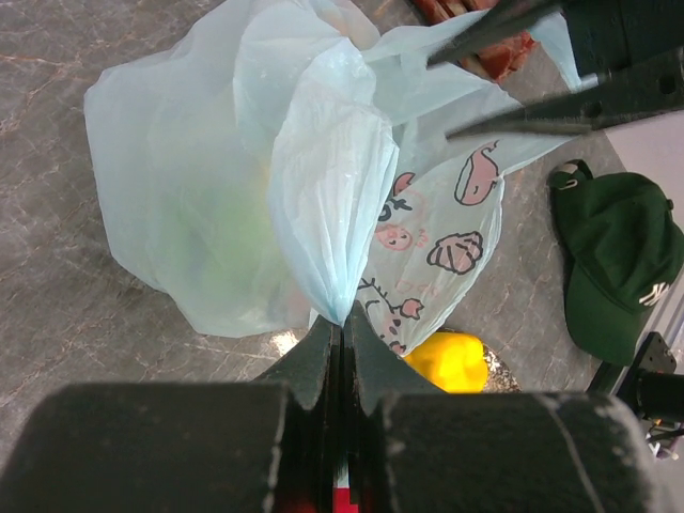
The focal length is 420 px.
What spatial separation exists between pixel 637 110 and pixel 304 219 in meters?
0.145

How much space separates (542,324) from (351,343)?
48.8 cm

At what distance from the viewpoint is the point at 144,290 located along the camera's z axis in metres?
0.323

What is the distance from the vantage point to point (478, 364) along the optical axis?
0.378 metres

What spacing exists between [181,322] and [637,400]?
601mm

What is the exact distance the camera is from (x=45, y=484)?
0.096ft

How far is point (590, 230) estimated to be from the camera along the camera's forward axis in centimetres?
52.4

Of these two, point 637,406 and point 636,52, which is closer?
point 636,52

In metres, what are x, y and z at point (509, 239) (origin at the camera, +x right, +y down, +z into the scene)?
(0.201, -0.022, 0.520)

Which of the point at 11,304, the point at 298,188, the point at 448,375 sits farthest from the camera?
the point at 448,375

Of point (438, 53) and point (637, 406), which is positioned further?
point (637, 406)

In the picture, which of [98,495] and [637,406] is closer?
[98,495]

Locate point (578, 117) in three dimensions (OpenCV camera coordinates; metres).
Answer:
(0.106, -0.065, 0.190)

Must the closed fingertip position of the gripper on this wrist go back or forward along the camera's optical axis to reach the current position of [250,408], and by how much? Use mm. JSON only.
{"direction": "back", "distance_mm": 116}

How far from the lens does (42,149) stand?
0.305 meters

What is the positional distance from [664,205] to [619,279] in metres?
0.107

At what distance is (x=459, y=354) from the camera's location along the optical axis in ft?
1.180

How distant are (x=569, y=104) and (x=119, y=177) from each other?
0.971 ft

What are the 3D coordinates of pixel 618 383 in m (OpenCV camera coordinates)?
(0.375, 0.174, 0.574)

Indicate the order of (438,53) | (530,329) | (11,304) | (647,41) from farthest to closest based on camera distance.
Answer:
(530,329) → (11,304) → (438,53) → (647,41)

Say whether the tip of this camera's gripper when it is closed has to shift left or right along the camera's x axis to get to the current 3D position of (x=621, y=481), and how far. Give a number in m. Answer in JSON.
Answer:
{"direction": "right", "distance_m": 0.021}

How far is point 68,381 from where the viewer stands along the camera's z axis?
11.45 inches

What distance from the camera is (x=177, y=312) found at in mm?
331

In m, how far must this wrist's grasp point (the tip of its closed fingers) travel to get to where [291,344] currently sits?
0.233

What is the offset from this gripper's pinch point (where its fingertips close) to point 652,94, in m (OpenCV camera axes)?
(0.122, -0.083, 0.014)

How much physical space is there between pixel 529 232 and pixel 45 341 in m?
0.520

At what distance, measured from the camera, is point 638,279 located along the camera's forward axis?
1.688 feet
